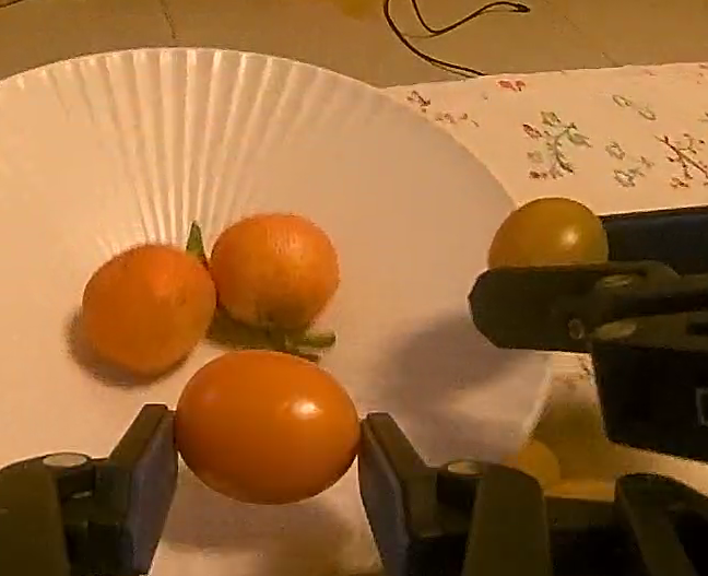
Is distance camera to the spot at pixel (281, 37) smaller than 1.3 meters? yes
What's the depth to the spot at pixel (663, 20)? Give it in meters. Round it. 1.22
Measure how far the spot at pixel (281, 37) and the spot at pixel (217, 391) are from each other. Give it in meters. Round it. 0.92
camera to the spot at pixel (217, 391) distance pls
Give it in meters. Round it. 0.15
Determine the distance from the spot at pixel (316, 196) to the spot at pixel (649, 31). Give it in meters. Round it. 1.09
